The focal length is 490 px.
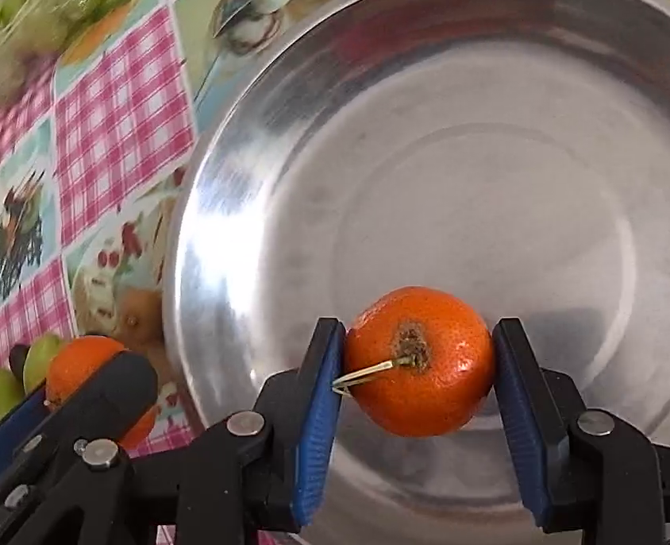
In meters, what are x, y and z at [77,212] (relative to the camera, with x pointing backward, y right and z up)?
(-0.272, -0.162, 0.031)

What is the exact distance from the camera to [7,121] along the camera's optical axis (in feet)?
1.135

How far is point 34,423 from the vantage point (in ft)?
0.460

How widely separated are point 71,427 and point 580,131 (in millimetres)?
189

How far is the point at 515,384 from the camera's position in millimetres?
90

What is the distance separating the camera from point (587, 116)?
15.4 cm

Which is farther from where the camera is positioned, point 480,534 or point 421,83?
point 421,83

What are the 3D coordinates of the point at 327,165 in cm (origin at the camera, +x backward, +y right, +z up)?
(-19.8, -0.4, 4.4)

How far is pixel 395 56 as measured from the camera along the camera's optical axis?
0.185m

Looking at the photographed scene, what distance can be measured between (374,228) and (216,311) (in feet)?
0.233

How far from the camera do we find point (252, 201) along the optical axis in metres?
0.201

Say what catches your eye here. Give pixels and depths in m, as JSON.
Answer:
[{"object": "steel bowl", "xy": [495, 137], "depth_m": 0.170}]

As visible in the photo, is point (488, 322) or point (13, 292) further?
point (13, 292)

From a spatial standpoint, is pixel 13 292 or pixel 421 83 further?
pixel 13 292

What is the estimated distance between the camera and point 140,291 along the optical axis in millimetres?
236

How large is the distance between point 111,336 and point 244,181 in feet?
0.392

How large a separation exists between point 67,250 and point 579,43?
292 millimetres

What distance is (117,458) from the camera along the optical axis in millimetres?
75
